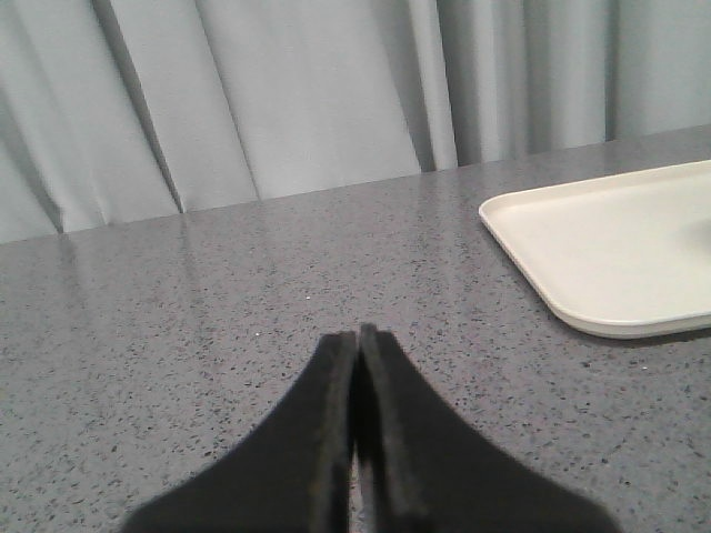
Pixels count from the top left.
[request] The spot at (46, 99) and the spot at (307, 310): which one is nearer to the camera?
[reply] the spot at (307, 310)
[request] The spot at (307, 297) and the spot at (531, 116): which one is nearer to the camera?
[reply] the spot at (307, 297)
[request] The spot at (329, 46) and the spot at (243, 405): which one is nearer to the camera?
[reply] the spot at (243, 405)
[request] Say whether the spot at (332, 198) is located less than 1200 mm from the camera that shot this.
[reply] yes
[request] How far does the spot at (243, 405) sit from the spot at (531, 116) in mm? No need to be exact.
[reply] 525 mm
